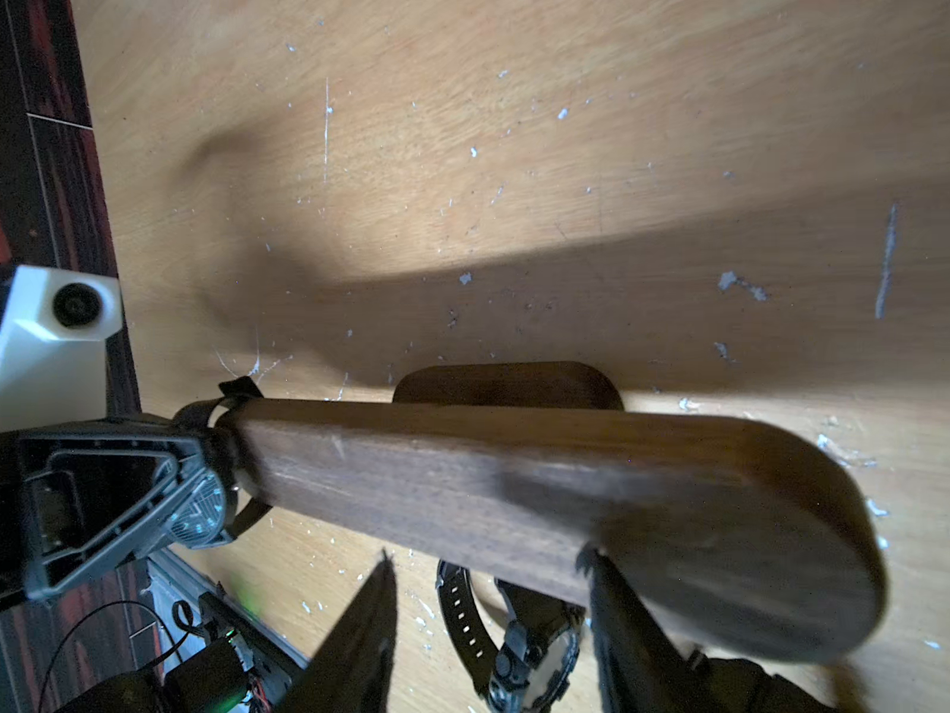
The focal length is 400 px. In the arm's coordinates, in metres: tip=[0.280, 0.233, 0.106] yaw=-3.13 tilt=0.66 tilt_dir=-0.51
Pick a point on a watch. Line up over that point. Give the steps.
Watch: at (515, 656)
Where the gripper would land: (520, 543)
Gap right in the image ~ -0.022 m
Gap up in the image ~ -0.076 m
Image right, in the arm's axes = (cos(yaw), sin(yaw)) = (cos(-3.13), sin(-3.13)) = (-1.000, -0.012)
Image up, in the arm's axes = (-sin(yaw), cos(yaw)) = (0.012, -1.000)
Move = gap right * image right + gap up * image up = -0.022 * (-1.000, -0.012) + (-0.076) * (0.012, -1.000) = (0.021, 0.076) m
New position = tip + move = (0.280, 0.233) + (0.021, 0.076) = (0.301, 0.309) m
Length of the move = sqrt(0.021**2 + 0.076**2) = 0.079 m
Lined up to begin with (within 0.02 m)? 0.079 >= 0.02, so no
